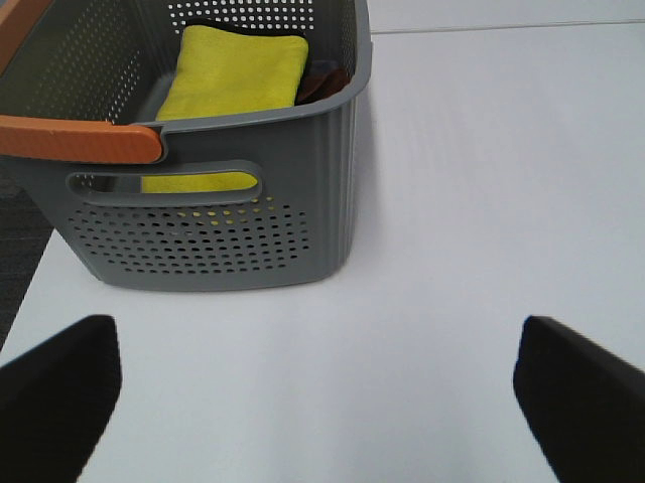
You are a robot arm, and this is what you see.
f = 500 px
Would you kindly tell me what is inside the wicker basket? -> The basket is plastic, not wicker; it holds cloth items.
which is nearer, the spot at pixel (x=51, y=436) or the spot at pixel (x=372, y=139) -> the spot at pixel (x=51, y=436)
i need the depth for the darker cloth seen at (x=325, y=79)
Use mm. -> 523 millimeters
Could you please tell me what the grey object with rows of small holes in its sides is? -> It is a plastic basket with perforated sides.
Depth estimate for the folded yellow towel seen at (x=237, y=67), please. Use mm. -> 523 millimeters
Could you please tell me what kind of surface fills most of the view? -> A plain white surface.
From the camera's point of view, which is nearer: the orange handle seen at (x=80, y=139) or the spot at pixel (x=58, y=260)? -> the orange handle seen at (x=80, y=139)
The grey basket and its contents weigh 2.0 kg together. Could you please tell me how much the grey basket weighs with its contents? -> The grey basket and its contents weigh 2.0 kg together.
